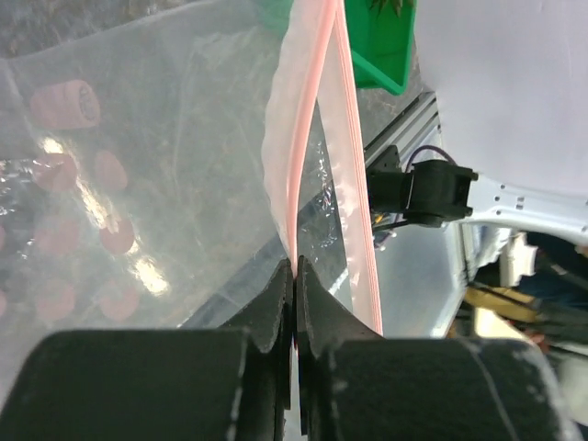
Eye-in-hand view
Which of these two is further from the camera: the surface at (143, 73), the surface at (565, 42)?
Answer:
surface at (565, 42)
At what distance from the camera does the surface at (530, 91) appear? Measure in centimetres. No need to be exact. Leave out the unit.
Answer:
62
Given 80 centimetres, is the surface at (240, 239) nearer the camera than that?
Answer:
Yes
